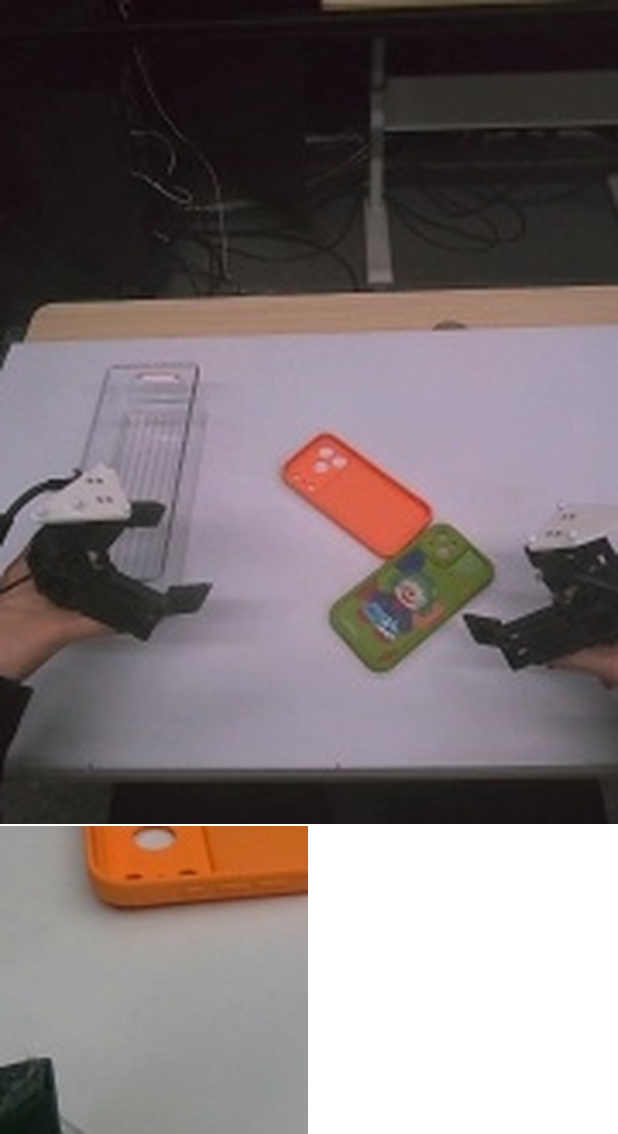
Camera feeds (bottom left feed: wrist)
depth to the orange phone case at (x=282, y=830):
27.4 centimeters
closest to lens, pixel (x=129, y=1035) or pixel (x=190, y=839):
pixel (x=129, y=1035)
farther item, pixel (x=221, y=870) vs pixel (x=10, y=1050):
pixel (x=221, y=870)
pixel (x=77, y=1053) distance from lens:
21.5 centimeters
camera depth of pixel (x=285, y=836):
27.1 centimeters
